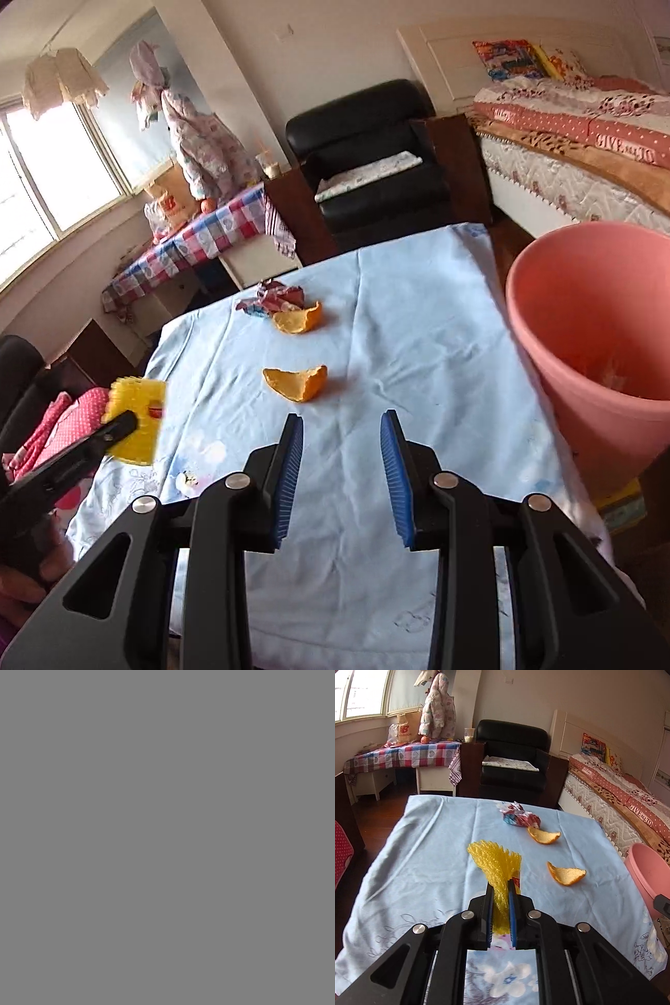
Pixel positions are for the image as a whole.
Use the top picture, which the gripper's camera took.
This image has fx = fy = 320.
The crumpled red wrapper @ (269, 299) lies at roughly three hundred seventy millimetres from the camera.
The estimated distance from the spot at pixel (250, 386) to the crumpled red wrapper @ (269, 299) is one hundred five millimetres.
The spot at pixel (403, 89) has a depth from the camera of one thousand three hundred forty-four millimetres.
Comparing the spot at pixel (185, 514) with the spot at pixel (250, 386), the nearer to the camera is the spot at pixel (185, 514).
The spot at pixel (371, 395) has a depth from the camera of two hundred fifty-two millimetres.
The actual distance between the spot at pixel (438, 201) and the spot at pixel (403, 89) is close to eight hundred four millimetres.
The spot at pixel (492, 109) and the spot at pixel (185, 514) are one thousand three hundred ninety-nine millimetres apart.
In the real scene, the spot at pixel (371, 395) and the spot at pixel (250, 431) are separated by one hundred twenty millimetres, point to point.
